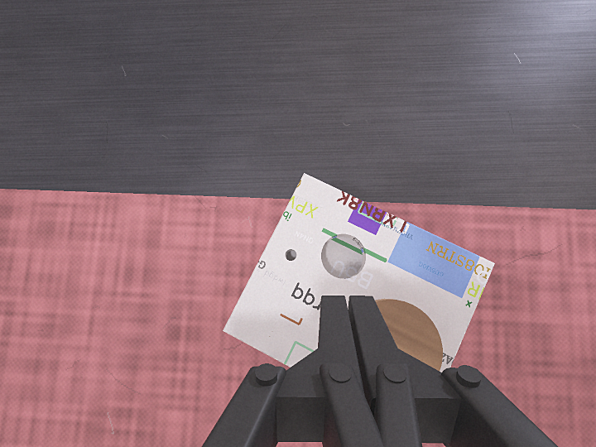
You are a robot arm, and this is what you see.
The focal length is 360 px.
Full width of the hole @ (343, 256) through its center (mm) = 18
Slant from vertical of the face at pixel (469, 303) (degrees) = 90
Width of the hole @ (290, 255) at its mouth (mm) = 5
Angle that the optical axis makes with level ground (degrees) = 81
